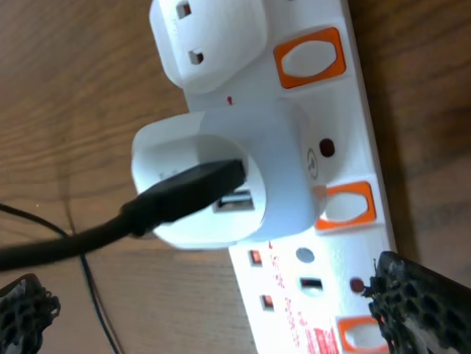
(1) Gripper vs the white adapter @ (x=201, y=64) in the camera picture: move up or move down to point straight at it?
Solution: That's a move up.
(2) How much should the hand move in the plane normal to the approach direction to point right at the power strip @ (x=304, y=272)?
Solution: Go 4.3 centimetres right and 2.0 centimetres down.
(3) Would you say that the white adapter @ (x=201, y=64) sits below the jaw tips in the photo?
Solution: No.
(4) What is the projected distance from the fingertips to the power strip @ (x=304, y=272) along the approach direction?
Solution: The power strip @ (x=304, y=272) is 3.0 centimetres ahead.
